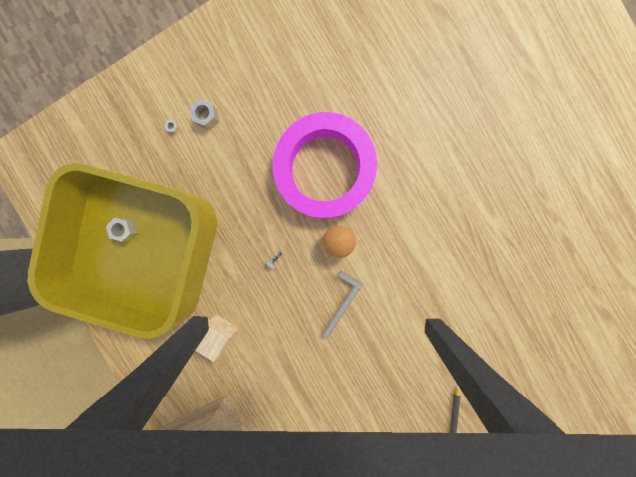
If you measured straight from the bolt near (273, 260) to the tray near (122, 269) with a ruler, what would you get? Give it in cm. Round it. Digits only. Answer: 19
Distance of the cube near (216, 338) from the lens? Give it in cm. Round it. Digits only. Answer: 27
Camera-to-nut near (200, 110) range? Give it in cm. Round it. Digits only. Answer: 29
